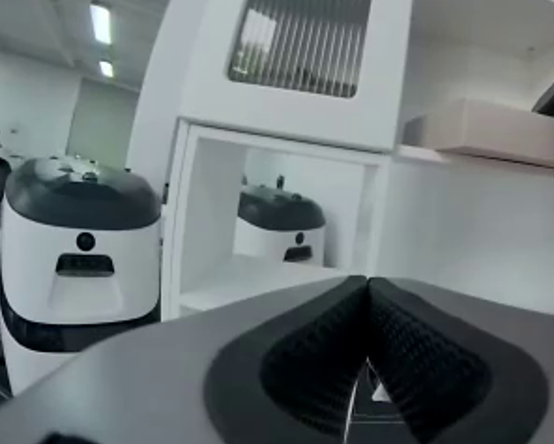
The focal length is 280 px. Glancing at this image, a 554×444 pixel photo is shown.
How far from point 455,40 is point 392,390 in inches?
26.85

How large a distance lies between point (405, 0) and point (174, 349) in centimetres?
42.7

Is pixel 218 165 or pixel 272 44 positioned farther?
pixel 218 165

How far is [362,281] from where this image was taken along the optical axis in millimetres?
111

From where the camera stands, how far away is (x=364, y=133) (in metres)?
0.33

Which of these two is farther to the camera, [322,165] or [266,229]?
[322,165]

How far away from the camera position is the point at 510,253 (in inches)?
30.04

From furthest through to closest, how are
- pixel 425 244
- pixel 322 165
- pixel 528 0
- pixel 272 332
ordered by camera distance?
pixel 322 165 → pixel 425 244 → pixel 528 0 → pixel 272 332

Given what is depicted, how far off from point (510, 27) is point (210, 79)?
0.58 m

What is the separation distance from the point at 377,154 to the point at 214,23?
0.966 ft

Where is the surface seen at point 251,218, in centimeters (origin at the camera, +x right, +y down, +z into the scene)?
(-10.3, -1.4, 120.3)

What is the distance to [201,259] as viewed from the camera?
49.4 cm

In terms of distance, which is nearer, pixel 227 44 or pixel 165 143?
pixel 227 44

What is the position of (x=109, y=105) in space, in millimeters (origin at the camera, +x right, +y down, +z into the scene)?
(-3011, -1799, 4586)

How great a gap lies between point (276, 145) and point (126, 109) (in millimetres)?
5217

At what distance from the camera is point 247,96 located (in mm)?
352

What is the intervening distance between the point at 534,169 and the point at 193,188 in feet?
1.55

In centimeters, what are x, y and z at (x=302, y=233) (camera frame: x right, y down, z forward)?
(10.8, 5.0, 126.9)

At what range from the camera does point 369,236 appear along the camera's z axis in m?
0.37

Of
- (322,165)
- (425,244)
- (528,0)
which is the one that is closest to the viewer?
(528,0)

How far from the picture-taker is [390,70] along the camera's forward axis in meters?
0.30

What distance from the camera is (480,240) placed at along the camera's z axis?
0.85 metres

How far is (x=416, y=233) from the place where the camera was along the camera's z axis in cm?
108.5
